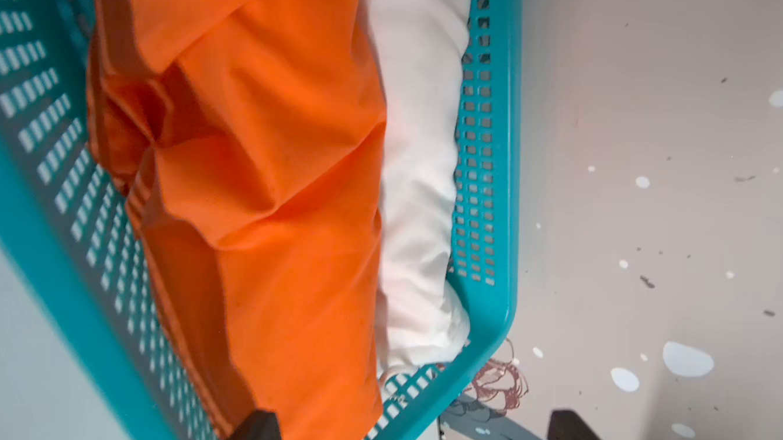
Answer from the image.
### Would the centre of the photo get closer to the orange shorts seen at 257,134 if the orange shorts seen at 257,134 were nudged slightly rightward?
yes

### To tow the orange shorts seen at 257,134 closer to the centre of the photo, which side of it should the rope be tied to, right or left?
right

